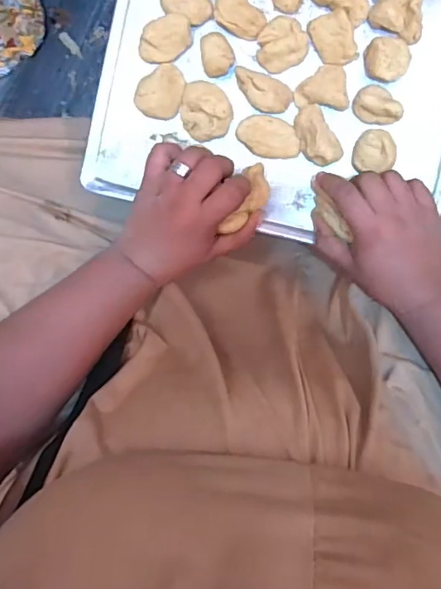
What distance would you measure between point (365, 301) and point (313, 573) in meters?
0.252

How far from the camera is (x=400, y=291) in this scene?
15.96 inches

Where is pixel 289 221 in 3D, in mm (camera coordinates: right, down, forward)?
(65, -70, 456)

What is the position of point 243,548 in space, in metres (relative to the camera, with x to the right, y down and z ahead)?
(0.012, 0.107, 0.241)

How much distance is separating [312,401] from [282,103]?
25.3 centimetres

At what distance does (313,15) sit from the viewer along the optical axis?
0.419 m

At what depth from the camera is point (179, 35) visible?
415 mm

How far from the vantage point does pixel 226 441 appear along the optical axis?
32.3 cm

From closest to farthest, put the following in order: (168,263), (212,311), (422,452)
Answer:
(422,452) → (168,263) → (212,311)

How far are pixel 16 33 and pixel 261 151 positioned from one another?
54.9 cm

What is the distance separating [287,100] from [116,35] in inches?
6.54

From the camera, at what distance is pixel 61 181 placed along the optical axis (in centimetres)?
47.9

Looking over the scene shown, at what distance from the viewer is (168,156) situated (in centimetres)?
41.7

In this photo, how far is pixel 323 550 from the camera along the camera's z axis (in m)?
0.246

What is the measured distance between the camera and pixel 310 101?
0.425 meters

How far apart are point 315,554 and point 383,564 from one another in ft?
0.105

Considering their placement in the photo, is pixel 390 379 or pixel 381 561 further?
pixel 390 379

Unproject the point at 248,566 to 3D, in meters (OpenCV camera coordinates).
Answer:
(0.014, 0.112, 0.237)

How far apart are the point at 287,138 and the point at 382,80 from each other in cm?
10.0

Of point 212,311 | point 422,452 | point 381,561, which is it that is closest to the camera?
point 381,561

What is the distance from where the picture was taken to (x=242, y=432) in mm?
327
